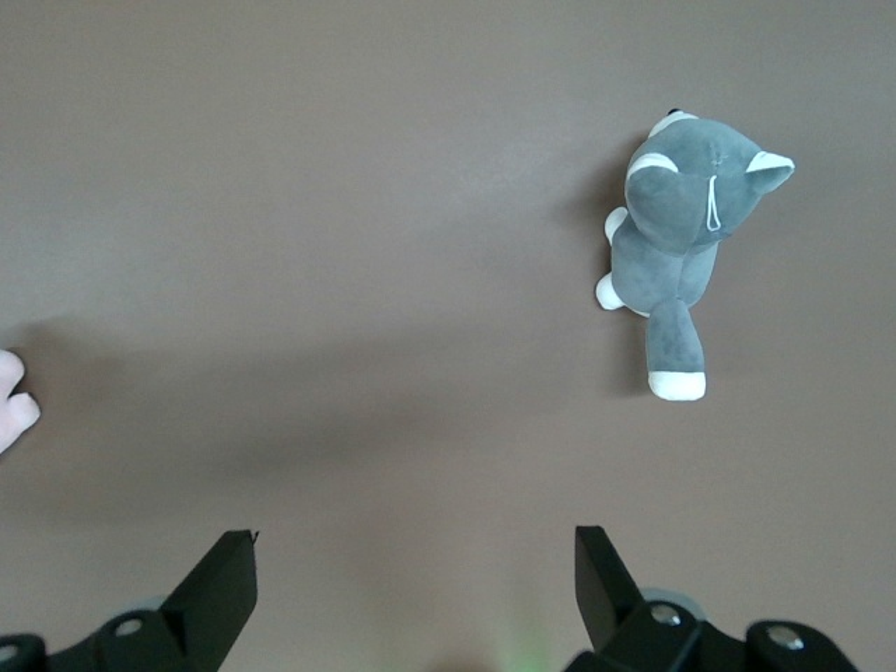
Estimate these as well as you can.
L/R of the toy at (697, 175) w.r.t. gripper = right
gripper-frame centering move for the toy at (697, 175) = right 215 mm, up 159 mm
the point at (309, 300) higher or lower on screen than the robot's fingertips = higher
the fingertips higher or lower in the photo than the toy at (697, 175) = lower
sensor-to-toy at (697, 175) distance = 440 mm
